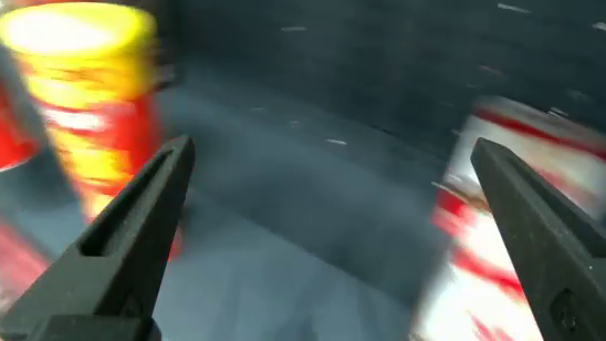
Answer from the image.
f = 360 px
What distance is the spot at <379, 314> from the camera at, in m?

0.313

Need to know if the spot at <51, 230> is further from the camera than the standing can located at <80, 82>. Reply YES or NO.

YES

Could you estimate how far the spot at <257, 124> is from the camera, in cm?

51.1

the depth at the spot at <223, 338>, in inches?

11.3

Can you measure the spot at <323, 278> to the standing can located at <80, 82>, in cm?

24.7

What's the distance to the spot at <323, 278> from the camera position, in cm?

33.7

